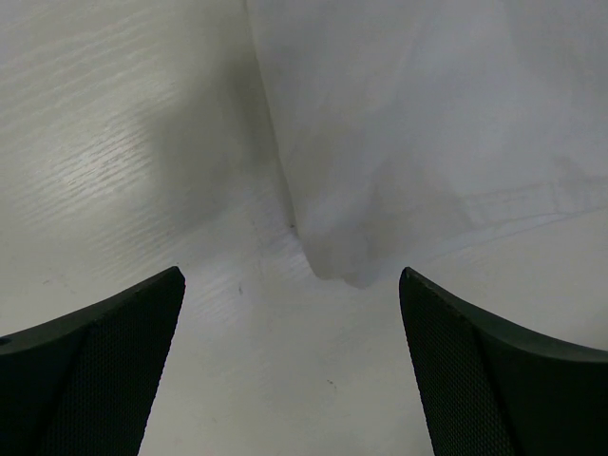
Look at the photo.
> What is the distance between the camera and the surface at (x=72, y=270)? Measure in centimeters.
Depth: 20.1 cm.
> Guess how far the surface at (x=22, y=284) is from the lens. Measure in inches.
Looks like 7.8 in.
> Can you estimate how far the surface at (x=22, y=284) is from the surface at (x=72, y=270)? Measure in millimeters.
Roughly 26 mm.
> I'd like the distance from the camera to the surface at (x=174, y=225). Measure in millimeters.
204 mm, roughly.
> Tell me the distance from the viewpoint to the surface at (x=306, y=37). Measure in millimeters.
I'd estimate 185 mm.
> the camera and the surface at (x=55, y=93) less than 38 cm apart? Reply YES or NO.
YES.
